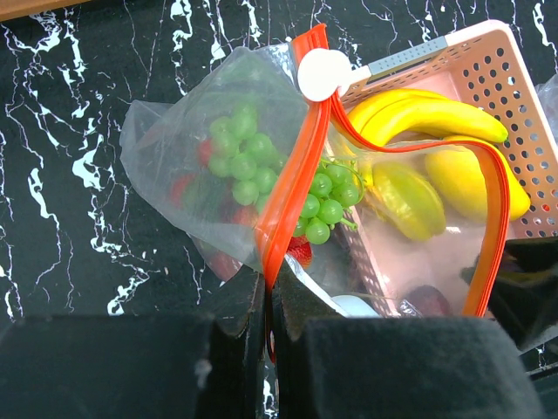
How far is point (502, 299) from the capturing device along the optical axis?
10.95 inches

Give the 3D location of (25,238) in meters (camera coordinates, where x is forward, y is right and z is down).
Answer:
(0.346, -0.253, 0.028)

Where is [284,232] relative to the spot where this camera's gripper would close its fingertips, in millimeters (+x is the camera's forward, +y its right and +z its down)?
(-36, 6, -12)

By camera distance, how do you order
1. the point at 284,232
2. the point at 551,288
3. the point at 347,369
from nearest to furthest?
the point at 347,369, the point at 284,232, the point at 551,288

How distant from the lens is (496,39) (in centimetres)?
32.3

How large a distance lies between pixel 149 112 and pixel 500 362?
1.233ft

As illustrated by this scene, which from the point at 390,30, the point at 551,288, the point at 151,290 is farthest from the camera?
the point at 390,30

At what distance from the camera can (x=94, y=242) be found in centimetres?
35.4

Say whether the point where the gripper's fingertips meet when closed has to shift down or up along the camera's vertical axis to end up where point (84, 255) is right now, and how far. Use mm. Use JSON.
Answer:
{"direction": "down", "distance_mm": 26}

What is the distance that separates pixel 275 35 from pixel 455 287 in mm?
333

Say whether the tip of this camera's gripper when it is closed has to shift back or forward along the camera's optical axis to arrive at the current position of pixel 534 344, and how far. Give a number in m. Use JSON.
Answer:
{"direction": "forward", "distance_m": 0.111}

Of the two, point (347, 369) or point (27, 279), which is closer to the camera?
point (347, 369)

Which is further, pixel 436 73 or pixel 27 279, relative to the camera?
pixel 436 73

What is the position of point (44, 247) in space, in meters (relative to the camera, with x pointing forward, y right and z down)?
(0.348, -0.235, 0.037)

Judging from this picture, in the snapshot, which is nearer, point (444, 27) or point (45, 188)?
point (45, 188)

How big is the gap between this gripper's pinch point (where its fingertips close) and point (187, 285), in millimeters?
238

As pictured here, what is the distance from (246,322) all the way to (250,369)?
0.011 m

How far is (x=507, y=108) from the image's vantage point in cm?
34.3

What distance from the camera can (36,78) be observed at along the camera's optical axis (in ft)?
1.146

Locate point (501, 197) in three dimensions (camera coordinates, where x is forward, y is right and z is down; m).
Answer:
(0.198, 0.134, -0.008)

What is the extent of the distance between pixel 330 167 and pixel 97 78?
0.269m

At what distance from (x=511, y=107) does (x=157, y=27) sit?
1.232ft

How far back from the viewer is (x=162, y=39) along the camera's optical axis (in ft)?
1.192

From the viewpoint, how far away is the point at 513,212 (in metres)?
0.345

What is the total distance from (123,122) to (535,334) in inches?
16.30

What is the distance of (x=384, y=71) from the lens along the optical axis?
301 mm

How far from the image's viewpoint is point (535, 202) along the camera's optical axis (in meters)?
0.353
